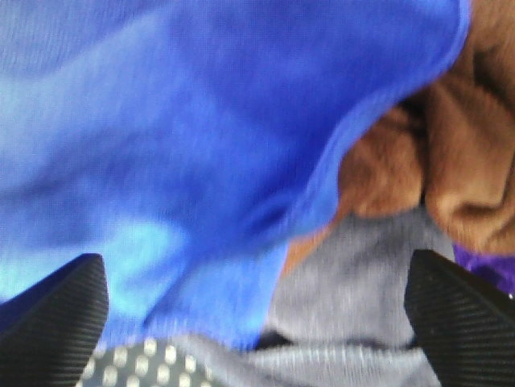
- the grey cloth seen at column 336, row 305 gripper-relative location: 0.032 m right / 0.030 m down / 0.025 m forward.
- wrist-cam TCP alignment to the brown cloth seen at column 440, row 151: 0.064 m right / 0.032 m up.
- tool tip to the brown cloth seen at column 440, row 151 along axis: 0.029 m.
